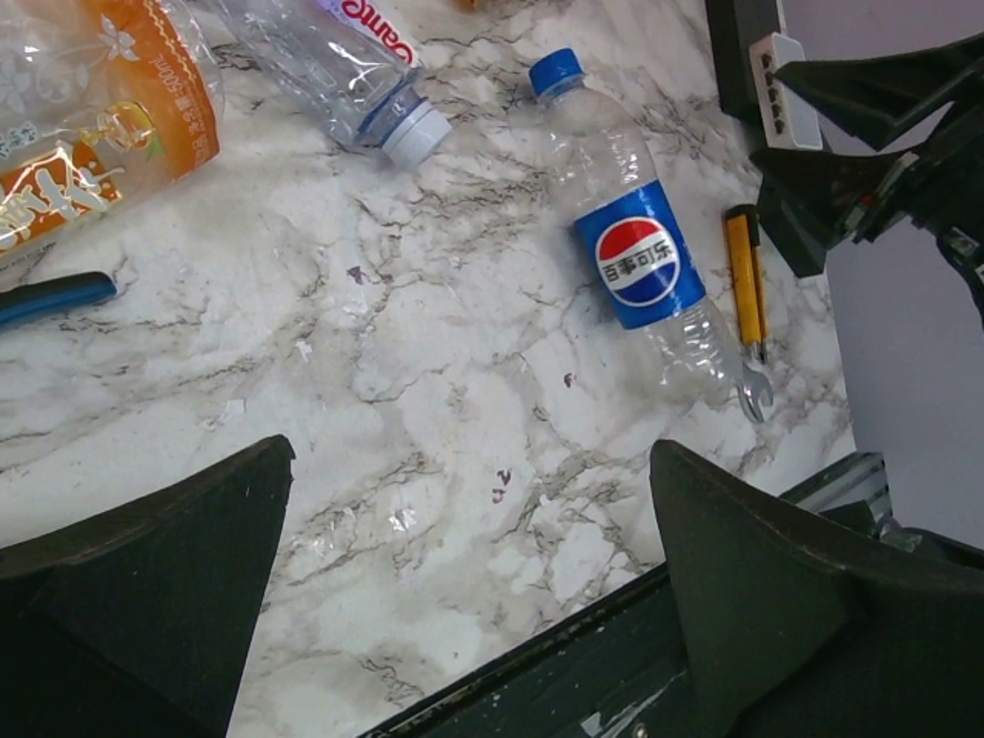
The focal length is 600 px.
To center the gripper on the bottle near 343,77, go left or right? left
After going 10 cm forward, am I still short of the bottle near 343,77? Yes.
